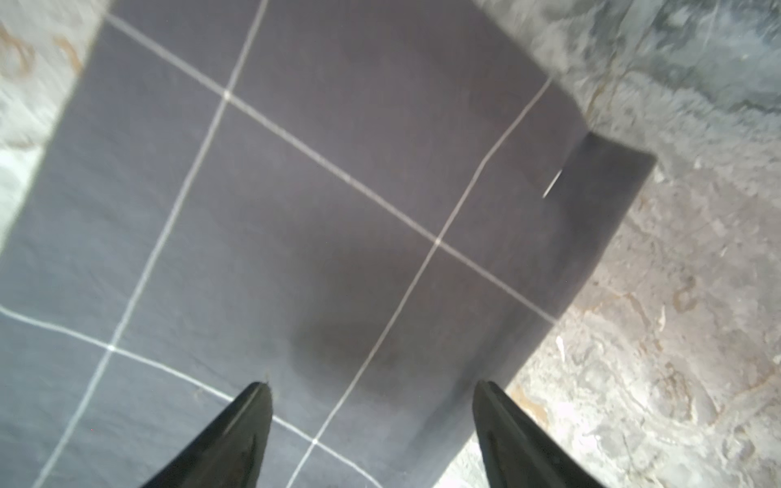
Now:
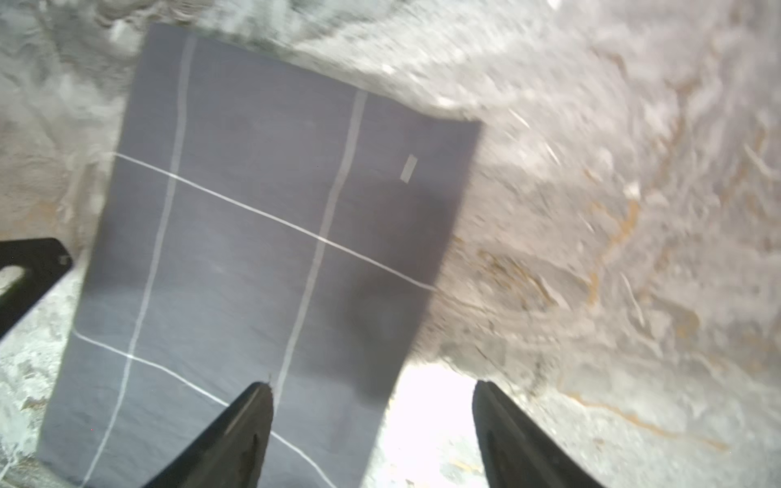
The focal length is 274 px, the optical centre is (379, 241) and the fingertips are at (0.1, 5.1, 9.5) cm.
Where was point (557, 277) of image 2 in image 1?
[702, 401]
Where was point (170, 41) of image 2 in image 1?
out of view
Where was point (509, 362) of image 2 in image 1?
[638, 451]
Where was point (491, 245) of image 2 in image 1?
[678, 361]
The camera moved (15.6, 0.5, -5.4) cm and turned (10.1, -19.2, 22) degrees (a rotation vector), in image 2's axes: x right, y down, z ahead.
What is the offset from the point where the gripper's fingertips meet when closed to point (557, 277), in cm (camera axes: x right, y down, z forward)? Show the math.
Match in image 1: (702, 401)
Lens distortion: small
Corrected for the turn = (702, 401) rotated by (-10.1, 19.2, -22) degrees = (1323, 345)
Disparity in x = 1323 - 557 = 766 px
Pixels from centre = 1323 - 379 = 944 px
Depth = (focal length · move right - pixels from centre · move ahead) / disparity = (274 · 15.6 - 944 · (-5.4)) / 766 = (4274.4 - (-5097.6)) / 766 = 9372 / 766 = 12.2 cm
Right of the camera = (x - centre x) · depth / focal length = (557 - 379) · 12.2 / 274 = 7.9 cm
Down from the camera = (y - centre y) · depth / focal length = (277 - 241) · 12.2 / 274 = 1.6 cm
Offset = (right, down, depth) - fingertips = (7.9, 1.6, 12.2) - (0.1, 5.1, 9.5) = (7.8, -3.5, 2.7) cm
Would the fingertips close on that exact spot? no
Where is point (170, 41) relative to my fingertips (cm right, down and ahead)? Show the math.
Match in image 1: out of view, so can't triangulate
Depth ≈ 15.8 cm
Right of the camera ≈ -12.1 cm
Down from the camera ≈ -10.8 cm
Offset = (right, down, depth) - fingertips = (-12.1, -10.8, 15.8) - (0.1, 5.1, 9.5) = (-12.2, -15.9, 6.3) cm
Would the fingertips close on that exact spot? no
